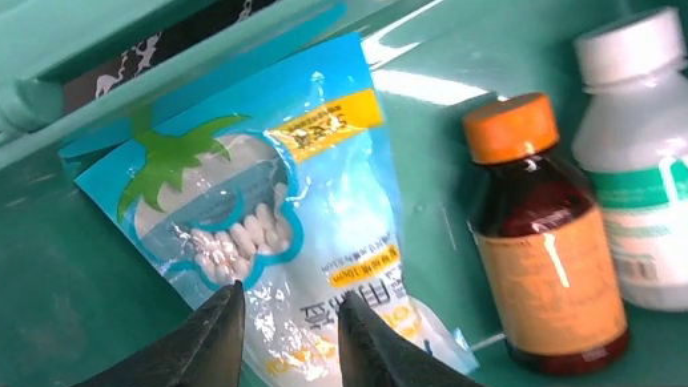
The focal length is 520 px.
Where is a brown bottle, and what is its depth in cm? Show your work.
Position in the image: (544, 261)
Endpoints: (498, 101), (584, 373)
Span in the image = sqrt((584 - 498)^2 + (373 - 101)^2) = 285 px
True span: about 10.2 cm
Distance = focal length * true span / span in the image = 520 * 10.2 / 285 = 18.6 cm
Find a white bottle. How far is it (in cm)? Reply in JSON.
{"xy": [651, 194], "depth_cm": 16.9}
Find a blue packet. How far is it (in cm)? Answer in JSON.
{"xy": [266, 221], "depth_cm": 17.2}
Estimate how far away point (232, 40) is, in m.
0.083
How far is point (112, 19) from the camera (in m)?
0.089
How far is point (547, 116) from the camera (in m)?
0.171
